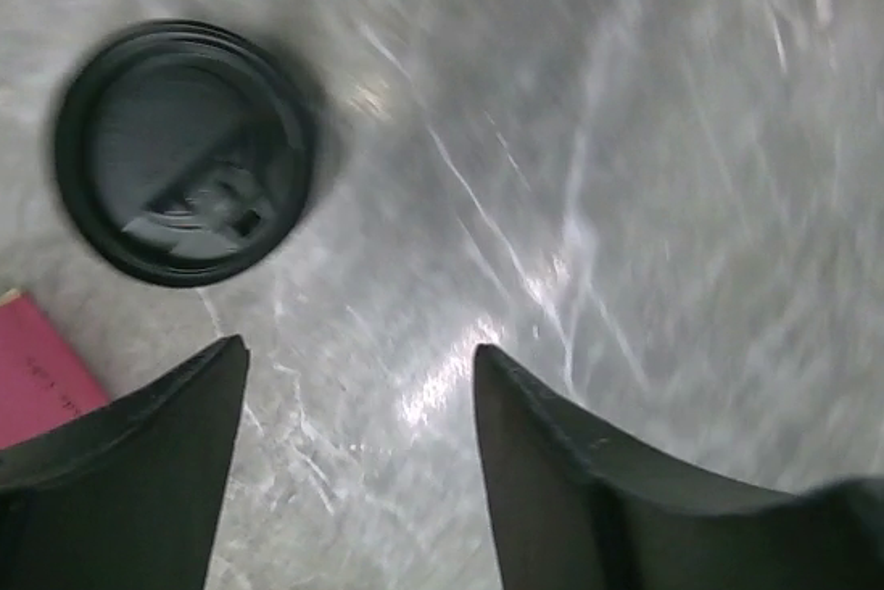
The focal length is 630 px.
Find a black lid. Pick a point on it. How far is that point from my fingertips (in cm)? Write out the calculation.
Where the fingertips would meet: pixel (357, 358), depth ≈ 14.9 cm
Black lid: pixel (185, 141), depth ≈ 23.2 cm
Forward = object depth - fingertip depth = 23.2 - 14.9 = 8.3 cm
Right of the fingertips ≈ -6.7 cm
Down from the fingertips ≈ -7.0 cm
Straight-line distance = sqrt(forward^2 + right^2 + down^2) = sqrt(8.3^2 + (-6.7)^2 + (-7.0)^2) = 12.8 cm
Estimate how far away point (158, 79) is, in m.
0.23
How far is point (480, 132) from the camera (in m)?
0.26
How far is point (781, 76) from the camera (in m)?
0.24
